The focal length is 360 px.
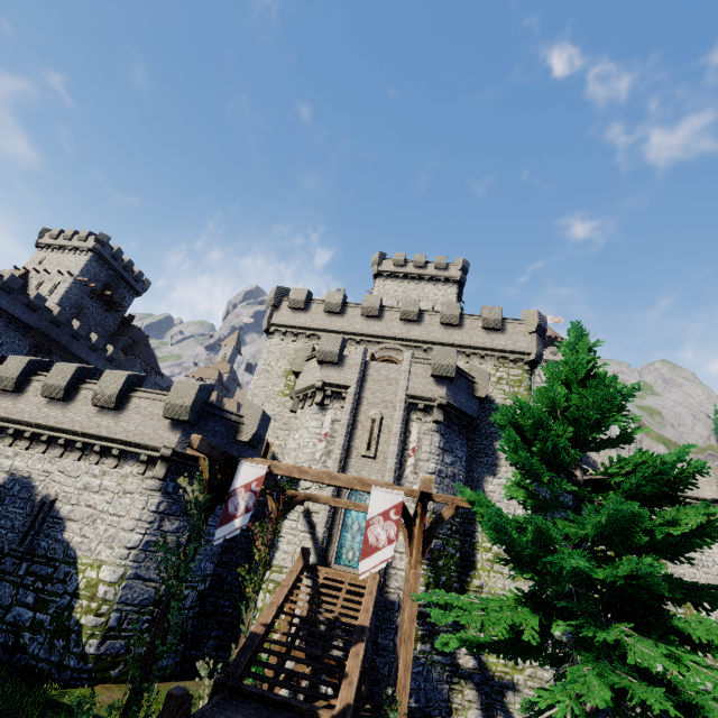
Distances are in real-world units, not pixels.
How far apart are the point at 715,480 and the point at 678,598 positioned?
2949 centimetres

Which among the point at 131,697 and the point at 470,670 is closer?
the point at 131,697

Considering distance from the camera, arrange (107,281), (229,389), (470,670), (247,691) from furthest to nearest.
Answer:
1. (229,389)
2. (107,281)
3. (470,670)
4. (247,691)

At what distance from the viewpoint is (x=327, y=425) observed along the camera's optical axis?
67.2ft

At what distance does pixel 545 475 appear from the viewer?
6973 mm

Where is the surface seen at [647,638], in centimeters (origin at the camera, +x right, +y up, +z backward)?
(420, -407, -522)

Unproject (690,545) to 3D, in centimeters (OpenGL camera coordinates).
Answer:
(601, -338, -650)

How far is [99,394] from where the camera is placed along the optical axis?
17391mm

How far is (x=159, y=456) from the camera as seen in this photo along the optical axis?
1591 centimetres

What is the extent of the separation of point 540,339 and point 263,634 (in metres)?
23.6

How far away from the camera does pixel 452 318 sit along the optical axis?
26.5 m

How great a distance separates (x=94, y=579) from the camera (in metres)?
14.4

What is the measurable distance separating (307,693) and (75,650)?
33.6 ft

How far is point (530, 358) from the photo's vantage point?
81.7 feet

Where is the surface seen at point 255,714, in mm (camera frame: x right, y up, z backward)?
(-2364, -8090, -8180)

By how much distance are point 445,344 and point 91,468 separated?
21.8 metres

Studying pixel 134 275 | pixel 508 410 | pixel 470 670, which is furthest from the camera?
pixel 134 275

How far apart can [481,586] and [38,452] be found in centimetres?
2292

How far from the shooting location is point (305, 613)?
39.5 feet

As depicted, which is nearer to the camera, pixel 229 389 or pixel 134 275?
pixel 134 275

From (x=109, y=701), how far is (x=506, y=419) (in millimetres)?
16311

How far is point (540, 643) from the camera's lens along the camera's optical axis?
6.77 meters

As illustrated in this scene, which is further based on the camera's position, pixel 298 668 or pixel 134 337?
pixel 134 337
